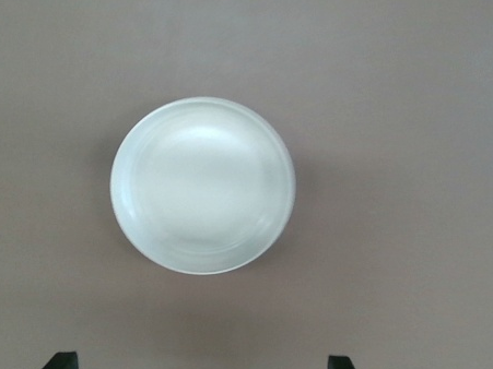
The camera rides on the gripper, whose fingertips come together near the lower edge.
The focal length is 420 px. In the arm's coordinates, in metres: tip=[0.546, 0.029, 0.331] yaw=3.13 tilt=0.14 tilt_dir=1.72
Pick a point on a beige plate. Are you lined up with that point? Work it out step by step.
Beige plate: at (203, 185)
Where the gripper would land: (215, 188)
Gap right in the picture ≈ -0.013 m
Gap up in the picture ≈ 0.005 m
Picture right, in the arm's axes = (cos(yaw), sin(yaw)) = (cos(3.13), sin(3.13)) = (-1.000, 0.012)
Picture up, in the arm's axes = (-sin(yaw), cos(yaw)) = (-0.012, -1.000)
Move = gap right × picture right + gap up × picture up = -0.013 × (-1.000, 0.012) + 0.005 × (-0.012, -1.000) = (0.013, -0.005) m
New position = tip + move = (0.546, 0.029) + (0.013, -0.005) = (0.559, 0.024) m
Length of the move = √(0.013² + (-0.005)²) = 0.014 m
Lined up (within 0.02 m)? 0.014 < 0.02, so yes
